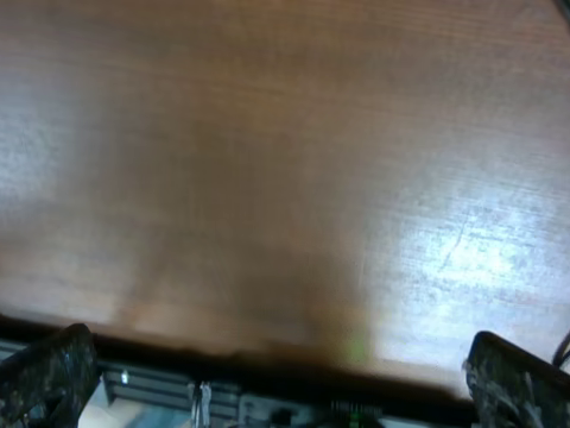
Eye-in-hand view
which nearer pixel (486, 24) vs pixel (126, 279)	pixel (486, 24)
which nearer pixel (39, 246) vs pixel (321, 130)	pixel (321, 130)
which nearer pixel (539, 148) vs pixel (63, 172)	pixel (539, 148)
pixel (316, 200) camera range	262 millimetres
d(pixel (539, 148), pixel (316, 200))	137 millimetres
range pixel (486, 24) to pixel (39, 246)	352 millimetres
